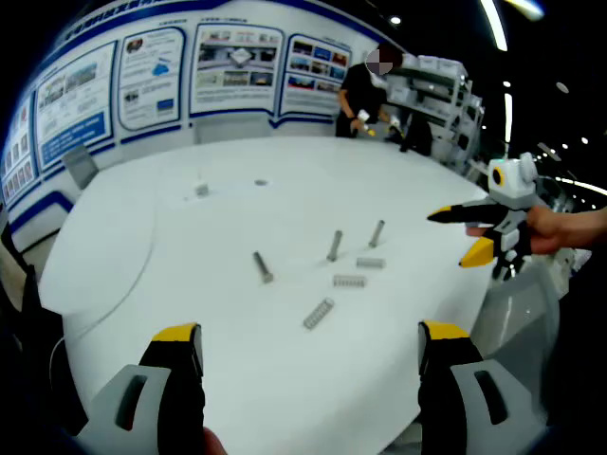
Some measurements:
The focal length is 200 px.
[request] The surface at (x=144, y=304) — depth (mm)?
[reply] 208 mm.
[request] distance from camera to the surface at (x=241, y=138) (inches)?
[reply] 38.7 in.
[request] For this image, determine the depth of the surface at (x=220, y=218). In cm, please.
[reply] 39.4 cm.
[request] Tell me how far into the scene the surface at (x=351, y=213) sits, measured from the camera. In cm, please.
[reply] 47.6 cm.
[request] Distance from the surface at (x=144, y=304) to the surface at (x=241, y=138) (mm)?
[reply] 999 mm.
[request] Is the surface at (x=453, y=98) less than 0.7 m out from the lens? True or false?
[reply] False.
